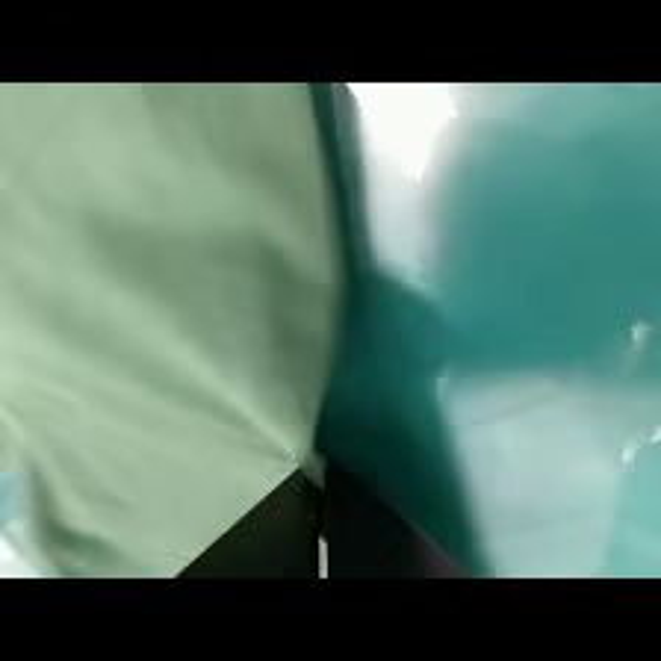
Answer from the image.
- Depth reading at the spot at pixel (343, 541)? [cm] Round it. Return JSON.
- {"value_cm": 14}
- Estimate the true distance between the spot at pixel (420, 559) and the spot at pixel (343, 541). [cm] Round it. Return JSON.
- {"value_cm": 2}
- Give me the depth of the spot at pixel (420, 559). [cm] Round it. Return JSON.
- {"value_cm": 13}
